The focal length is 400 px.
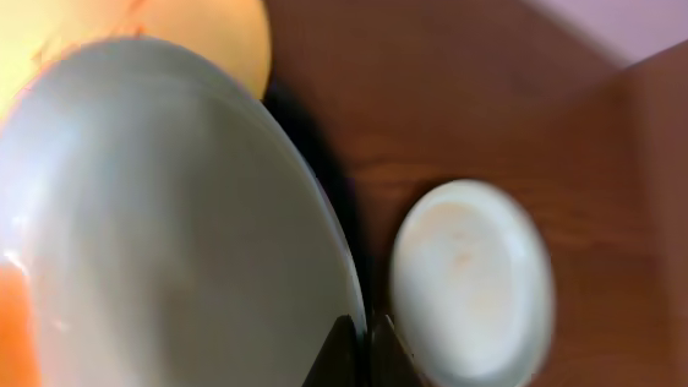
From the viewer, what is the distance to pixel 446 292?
1.134ft

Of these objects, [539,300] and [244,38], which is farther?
[539,300]

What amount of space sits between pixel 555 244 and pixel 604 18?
38.6cm

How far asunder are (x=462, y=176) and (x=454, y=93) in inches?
3.74

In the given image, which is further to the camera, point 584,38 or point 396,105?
point 584,38

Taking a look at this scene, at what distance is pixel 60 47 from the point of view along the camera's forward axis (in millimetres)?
241

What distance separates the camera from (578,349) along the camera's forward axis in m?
0.42

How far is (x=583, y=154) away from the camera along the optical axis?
0.53 metres

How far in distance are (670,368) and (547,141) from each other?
1.120ft

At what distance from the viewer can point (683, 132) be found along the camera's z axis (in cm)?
58.2

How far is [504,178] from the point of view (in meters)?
0.43

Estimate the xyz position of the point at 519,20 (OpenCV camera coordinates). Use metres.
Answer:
(0.238, -0.235, 0.535)

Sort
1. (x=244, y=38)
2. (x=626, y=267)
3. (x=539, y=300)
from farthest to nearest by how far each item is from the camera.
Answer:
(x=626, y=267) → (x=539, y=300) → (x=244, y=38)

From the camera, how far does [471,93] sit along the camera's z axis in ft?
1.45

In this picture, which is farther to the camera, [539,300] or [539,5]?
[539,5]

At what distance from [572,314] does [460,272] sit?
0.575 feet

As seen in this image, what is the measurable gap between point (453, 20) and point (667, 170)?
42.2 centimetres

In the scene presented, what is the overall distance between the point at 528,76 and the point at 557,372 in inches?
13.98

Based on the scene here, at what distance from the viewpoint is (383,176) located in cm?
34.9

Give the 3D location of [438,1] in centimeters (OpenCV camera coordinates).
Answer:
(10.9, -21.9, 45.4)

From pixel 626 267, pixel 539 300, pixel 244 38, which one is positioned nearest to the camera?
pixel 244 38

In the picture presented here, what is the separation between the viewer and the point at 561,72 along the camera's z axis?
556 mm

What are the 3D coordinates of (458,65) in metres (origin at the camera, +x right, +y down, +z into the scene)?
(0.128, -0.143, 0.443)
